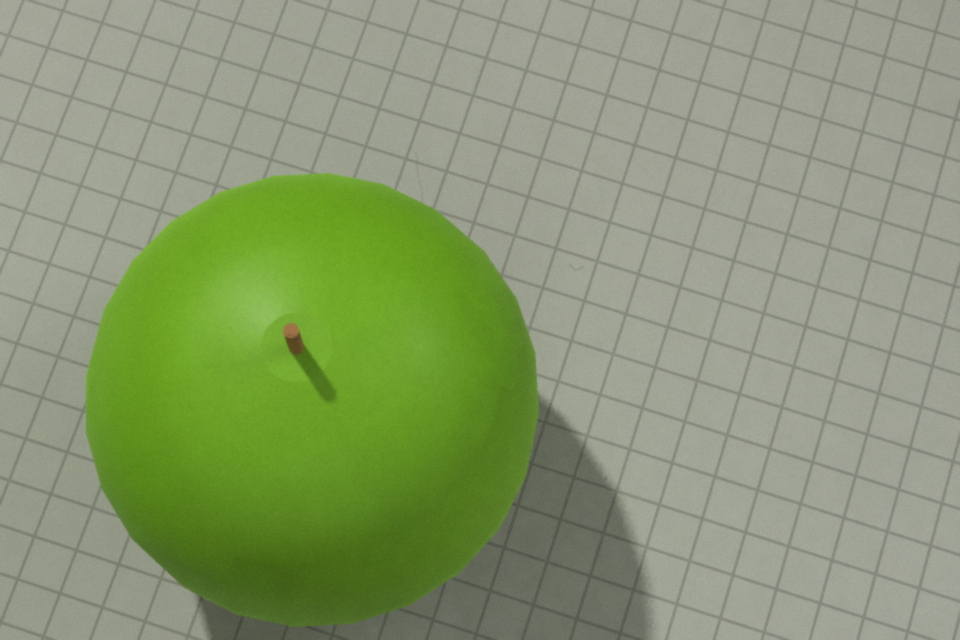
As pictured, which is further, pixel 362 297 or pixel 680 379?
pixel 680 379

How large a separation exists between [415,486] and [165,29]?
137 millimetres

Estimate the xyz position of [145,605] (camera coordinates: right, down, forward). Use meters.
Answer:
(-0.064, 0.055, 0.374)

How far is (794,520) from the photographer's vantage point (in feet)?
1.24

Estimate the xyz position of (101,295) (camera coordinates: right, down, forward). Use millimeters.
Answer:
(-76, -5, 390)

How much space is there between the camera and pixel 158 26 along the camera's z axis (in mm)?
406

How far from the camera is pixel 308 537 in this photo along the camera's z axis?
314mm

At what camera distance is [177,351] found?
0.32 meters

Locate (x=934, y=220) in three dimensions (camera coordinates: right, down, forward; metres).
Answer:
(0.092, -0.020, 0.395)

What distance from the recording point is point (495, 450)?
0.33 metres

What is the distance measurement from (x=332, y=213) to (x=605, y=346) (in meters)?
0.08

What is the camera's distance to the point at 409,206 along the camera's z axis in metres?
0.34

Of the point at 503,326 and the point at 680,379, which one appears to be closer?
the point at 503,326

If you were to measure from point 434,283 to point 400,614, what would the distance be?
82 millimetres

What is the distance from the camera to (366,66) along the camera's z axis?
404 mm

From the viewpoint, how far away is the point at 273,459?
1.016 feet

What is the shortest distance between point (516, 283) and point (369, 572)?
89 millimetres

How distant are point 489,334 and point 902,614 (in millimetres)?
108

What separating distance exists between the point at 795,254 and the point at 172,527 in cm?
14.4

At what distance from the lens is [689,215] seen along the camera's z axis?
1.297 feet

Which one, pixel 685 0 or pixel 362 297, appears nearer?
pixel 362 297
